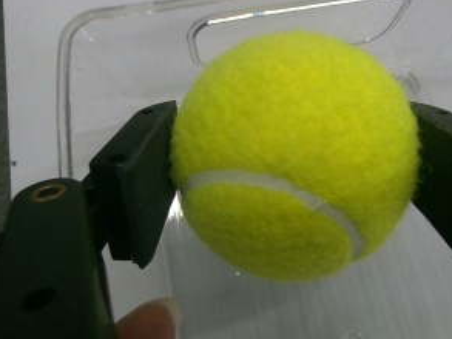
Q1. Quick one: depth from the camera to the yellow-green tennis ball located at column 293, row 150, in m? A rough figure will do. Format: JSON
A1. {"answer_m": 0.06}

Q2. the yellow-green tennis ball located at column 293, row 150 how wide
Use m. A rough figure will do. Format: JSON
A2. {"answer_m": 0.05}

